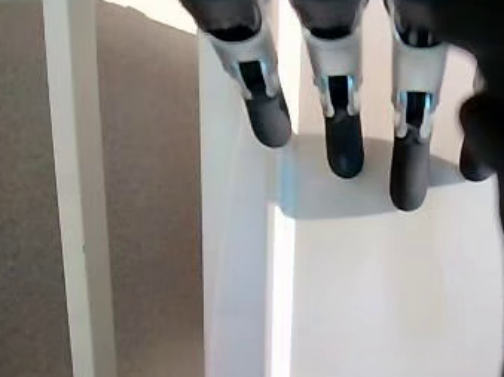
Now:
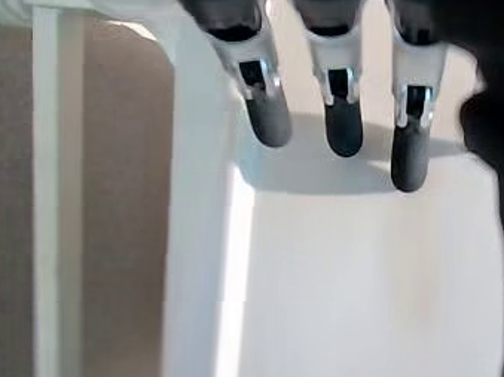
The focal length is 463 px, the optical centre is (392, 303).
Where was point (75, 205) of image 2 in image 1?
[97, 179]
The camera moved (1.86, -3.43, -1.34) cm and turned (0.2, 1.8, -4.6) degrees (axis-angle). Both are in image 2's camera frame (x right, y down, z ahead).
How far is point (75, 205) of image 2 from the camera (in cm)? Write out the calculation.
Match in image 1: (97, 179)
Lens distortion: small
Corrected for the turn = (97, 179) rotated by (-0.2, -1.8, 4.6) degrees = (88, 154)
Disparity in y = 154 - 205 = -51 px
Pixels from centre = 154 - 303 = -149 px
Depth = (focal length * move down - pixels from centre * move ahead) / disparity = (463 * (-3.43) - (-149) * (-1.34)) / (-51) = (-1588.09 - 199.66) / (-51) = -1787.75 / (-51) = 35.1 cm
